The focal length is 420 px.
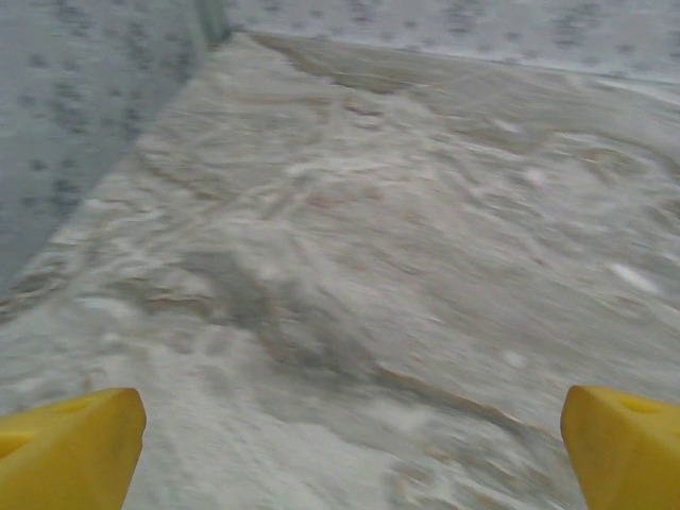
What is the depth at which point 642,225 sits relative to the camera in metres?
0.32

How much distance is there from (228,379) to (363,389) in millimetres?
85

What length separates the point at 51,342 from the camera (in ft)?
0.91

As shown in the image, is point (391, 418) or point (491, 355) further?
point (491, 355)

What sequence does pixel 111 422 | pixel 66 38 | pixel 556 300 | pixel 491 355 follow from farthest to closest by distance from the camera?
pixel 66 38
pixel 556 300
pixel 491 355
pixel 111 422

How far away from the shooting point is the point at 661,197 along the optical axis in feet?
1.11

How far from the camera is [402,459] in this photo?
231 millimetres

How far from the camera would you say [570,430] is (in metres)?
0.09

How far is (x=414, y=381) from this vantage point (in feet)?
0.84

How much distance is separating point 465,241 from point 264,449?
0.659 ft

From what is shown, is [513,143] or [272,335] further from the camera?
[513,143]

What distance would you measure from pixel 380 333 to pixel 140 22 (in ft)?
1.39

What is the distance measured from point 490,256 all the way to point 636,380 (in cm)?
11.8

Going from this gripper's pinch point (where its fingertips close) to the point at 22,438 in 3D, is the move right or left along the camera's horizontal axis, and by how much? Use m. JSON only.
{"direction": "left", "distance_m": 0.057}

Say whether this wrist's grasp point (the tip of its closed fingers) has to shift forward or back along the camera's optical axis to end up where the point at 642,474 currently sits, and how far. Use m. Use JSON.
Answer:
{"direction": "back", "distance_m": 0.023}

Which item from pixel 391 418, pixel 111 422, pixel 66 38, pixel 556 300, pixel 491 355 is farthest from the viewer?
pixel 66 38

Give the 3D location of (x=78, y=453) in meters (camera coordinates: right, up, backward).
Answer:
(-0.048, -0.035, -0.073)

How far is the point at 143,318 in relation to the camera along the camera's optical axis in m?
0.29

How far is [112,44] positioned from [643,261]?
515mm

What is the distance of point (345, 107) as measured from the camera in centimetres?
41.9

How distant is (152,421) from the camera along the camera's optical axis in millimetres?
246

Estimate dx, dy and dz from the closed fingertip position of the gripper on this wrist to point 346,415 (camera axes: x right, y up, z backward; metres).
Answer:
(0.000, -0.060, -0.153)

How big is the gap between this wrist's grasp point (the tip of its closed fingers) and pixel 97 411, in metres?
0.05

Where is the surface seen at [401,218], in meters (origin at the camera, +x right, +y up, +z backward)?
(0.044, 0.030, -0.332)

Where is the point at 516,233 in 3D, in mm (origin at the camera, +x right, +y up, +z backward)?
(132, 17, -321)

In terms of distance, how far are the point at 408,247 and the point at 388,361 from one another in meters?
0.09

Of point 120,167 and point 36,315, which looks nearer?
point 36,315
